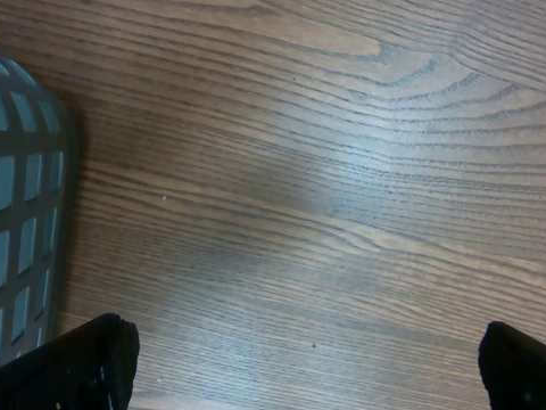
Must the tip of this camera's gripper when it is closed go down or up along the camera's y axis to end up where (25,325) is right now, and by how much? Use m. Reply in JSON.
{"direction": "down", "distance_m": 0.031}

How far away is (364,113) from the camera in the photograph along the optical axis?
24.7 cm

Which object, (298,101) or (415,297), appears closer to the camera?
(298,101)

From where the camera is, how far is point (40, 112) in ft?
0.637

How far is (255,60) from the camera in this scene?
0.794 feet

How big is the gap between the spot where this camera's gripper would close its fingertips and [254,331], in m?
0.193

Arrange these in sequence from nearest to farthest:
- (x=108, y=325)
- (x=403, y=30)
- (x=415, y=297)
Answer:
(x=108, y=325) → (x=403, y=30) → (x=415, y=297)

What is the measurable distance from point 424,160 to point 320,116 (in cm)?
8.0

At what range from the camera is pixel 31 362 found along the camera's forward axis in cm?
7.0

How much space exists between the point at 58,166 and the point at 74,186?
0.040 m

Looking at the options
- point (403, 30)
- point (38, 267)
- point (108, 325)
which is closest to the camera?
point (108, 325)

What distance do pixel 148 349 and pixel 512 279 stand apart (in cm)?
28.0

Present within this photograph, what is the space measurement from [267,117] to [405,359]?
21.1 centimetres

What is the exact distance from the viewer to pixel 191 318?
27.6 centimetres

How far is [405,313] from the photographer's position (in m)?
0.274

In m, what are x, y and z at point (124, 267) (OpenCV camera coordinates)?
(-0.104, 0.044, 0.269)

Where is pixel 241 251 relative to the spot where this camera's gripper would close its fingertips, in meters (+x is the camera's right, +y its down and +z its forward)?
(-0.029, -0.001, 0.171)

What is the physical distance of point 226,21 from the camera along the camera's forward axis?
0.238 m

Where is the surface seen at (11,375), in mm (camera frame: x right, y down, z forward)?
(-44, 29, 66)

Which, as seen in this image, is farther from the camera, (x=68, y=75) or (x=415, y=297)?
(x=415, y=297)

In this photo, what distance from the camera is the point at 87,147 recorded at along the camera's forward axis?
0.833 ft

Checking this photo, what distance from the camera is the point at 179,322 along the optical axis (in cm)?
27.6

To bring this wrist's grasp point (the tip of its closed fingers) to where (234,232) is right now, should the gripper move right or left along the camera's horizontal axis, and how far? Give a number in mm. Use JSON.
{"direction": "left", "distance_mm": 33}

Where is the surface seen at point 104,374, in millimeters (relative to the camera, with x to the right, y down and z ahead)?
(-39, 39, 89)

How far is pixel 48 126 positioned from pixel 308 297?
193mm

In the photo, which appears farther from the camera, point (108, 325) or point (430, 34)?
point (430, 34)

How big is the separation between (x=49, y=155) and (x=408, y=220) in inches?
8.90
